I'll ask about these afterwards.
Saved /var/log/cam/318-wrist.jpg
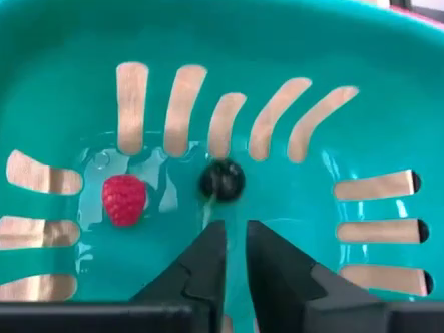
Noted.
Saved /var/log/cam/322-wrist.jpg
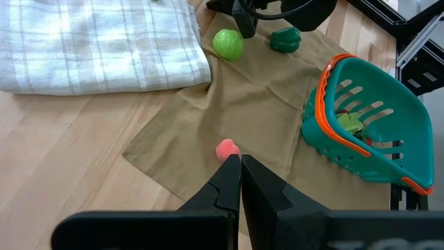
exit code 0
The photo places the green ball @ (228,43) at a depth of 36 cm.
